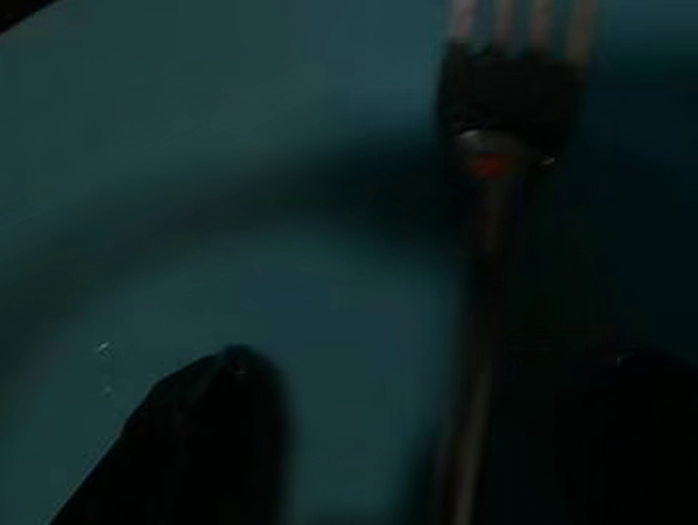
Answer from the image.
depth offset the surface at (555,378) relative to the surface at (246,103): -0.020 meters
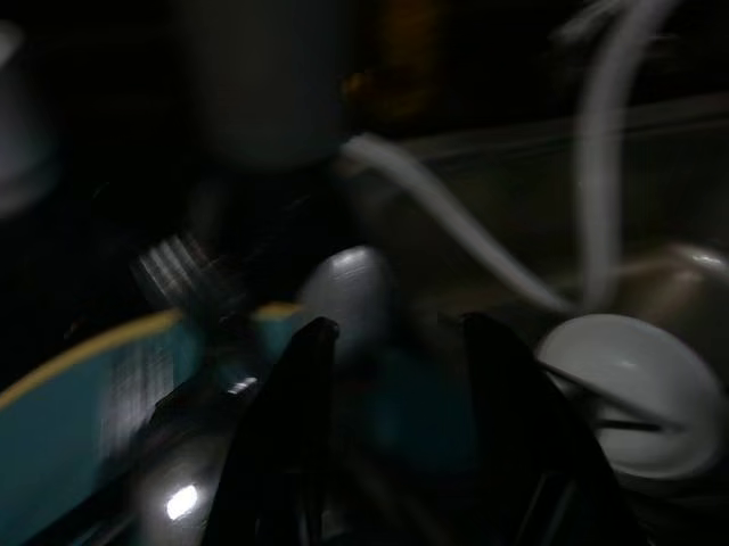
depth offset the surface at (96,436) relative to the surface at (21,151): -0.108 meters
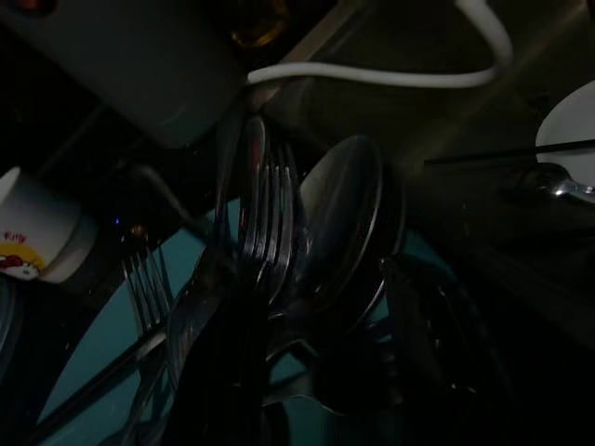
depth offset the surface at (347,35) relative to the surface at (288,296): 0.240 meters
